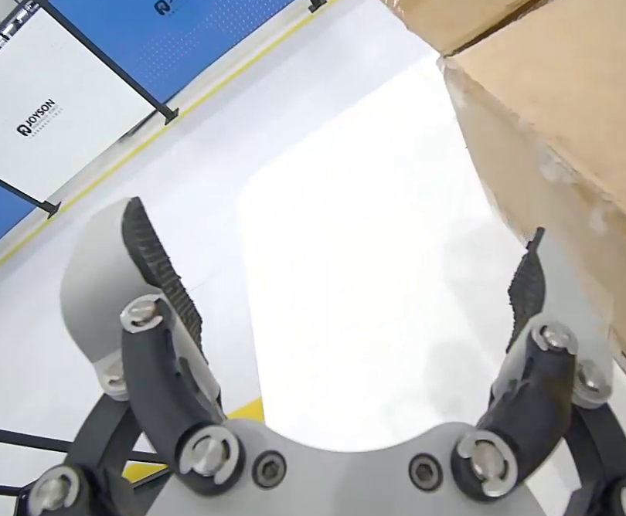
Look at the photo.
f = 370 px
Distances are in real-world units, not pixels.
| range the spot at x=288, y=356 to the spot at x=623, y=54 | 32.8 cm. |
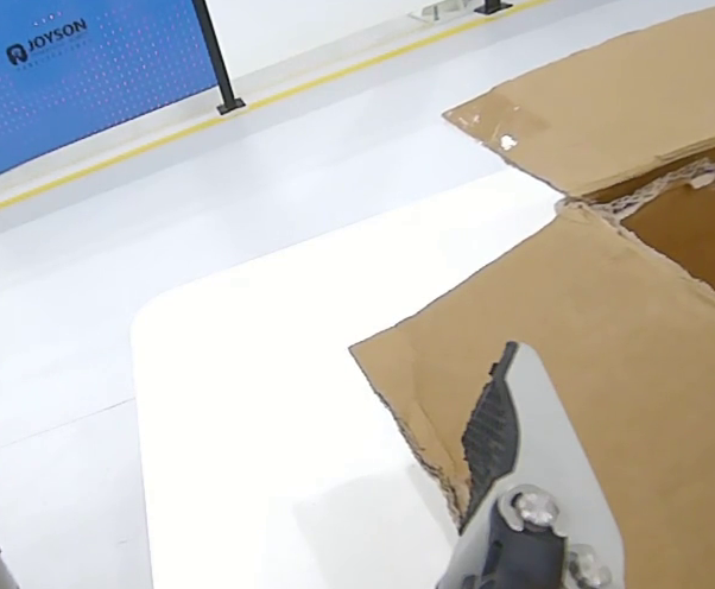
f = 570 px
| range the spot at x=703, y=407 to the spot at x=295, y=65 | 311.1 cm. |
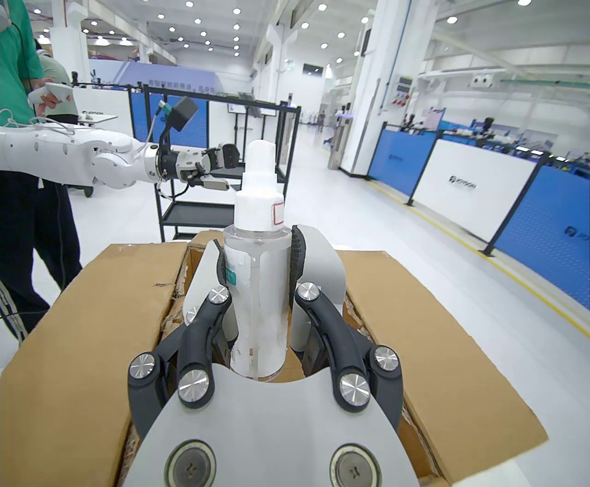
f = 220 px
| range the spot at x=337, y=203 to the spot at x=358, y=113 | 215.3 cm. |
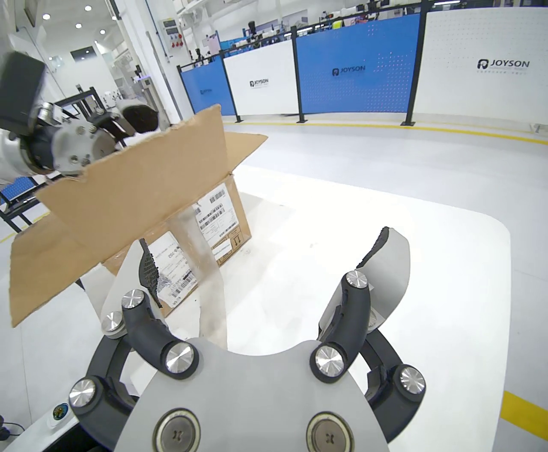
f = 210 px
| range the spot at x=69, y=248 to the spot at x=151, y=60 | 473.1 cm. |
